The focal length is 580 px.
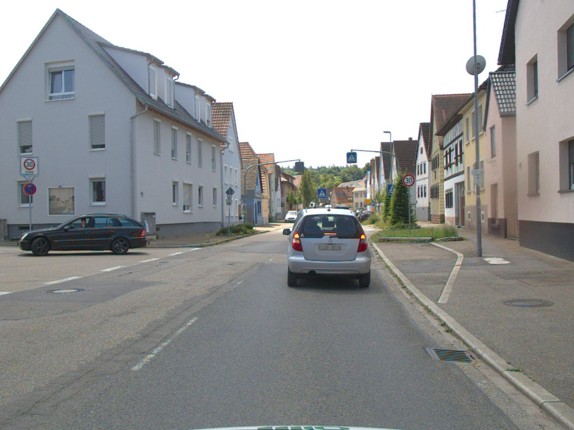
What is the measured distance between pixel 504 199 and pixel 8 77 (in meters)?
25.1

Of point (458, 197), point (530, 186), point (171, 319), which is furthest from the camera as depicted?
point (458, 197)

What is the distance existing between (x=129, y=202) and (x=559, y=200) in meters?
19.6

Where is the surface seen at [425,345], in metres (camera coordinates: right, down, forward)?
(1.64, 1.48, 6.94)

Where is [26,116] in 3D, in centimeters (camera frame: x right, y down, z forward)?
(-1371, -495, 3007)

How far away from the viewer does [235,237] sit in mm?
33913

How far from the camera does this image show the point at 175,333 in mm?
7330

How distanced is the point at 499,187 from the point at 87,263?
18.2 metres

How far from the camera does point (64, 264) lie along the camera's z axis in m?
16.7

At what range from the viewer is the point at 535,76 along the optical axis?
744 inches

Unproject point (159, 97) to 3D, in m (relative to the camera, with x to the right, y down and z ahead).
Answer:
(-7.33, -6.44, 33.00)

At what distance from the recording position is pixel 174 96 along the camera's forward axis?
38392mm

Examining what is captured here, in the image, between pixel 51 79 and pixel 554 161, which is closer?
pixel 554 161

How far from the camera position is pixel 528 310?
873 cm

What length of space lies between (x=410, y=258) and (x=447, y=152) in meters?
27.9

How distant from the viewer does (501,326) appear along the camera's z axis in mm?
7775

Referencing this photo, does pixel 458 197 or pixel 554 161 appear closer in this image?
pixel 554 161

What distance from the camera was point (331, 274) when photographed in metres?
11.8

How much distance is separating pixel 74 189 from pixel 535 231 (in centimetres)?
2161

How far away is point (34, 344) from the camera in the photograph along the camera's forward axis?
21.6 feet

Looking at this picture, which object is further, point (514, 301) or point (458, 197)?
point (458, 197)

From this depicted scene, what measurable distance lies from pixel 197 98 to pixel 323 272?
2941 cm

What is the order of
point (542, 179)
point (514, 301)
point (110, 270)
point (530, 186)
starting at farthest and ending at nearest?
point (530, 186) > point (542, 179) > point (110, 270) > point (514, 301)
